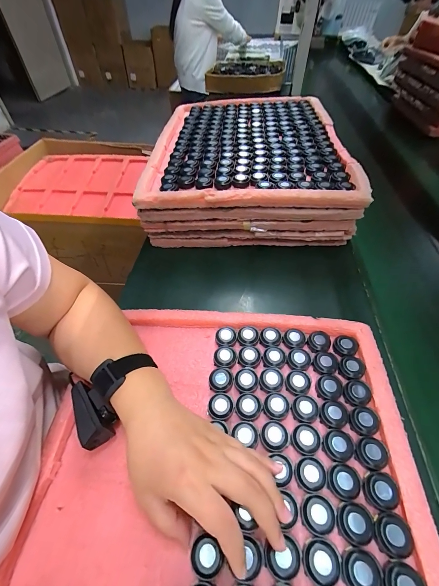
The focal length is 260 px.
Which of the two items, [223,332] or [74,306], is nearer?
[74,306]

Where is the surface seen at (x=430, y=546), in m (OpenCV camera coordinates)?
(0.174, 0.209, 0.218)

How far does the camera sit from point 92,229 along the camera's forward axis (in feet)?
2.32

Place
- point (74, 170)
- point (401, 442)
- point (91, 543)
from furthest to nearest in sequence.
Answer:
point (74, 170) → point (401, 442) → point (91, 543)

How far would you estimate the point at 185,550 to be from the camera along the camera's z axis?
231mm

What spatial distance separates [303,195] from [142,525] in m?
0.44

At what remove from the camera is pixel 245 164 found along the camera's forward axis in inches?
19.02

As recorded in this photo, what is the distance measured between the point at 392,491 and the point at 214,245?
41.9 centimetres

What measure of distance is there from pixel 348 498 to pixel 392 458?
0.06m

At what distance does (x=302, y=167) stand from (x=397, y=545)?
49.8cm

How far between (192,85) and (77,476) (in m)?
2.41

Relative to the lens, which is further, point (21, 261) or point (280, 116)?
point (280, 116)

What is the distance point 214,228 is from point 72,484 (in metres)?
0.40

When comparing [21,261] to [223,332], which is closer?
[21,261]

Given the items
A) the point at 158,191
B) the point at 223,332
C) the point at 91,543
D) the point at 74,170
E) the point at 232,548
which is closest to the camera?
the point at 232,548

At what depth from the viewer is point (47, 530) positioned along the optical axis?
0.25 metres

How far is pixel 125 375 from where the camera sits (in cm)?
26.9

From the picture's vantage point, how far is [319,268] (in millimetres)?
513

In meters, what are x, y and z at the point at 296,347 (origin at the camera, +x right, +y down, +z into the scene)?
(0.101, 0.071, 0.346)

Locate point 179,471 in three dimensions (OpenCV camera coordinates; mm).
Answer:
(-31, 140, 207)

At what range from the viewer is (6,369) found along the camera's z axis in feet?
0.70

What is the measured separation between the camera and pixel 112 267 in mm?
789

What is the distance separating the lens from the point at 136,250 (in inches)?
28.57
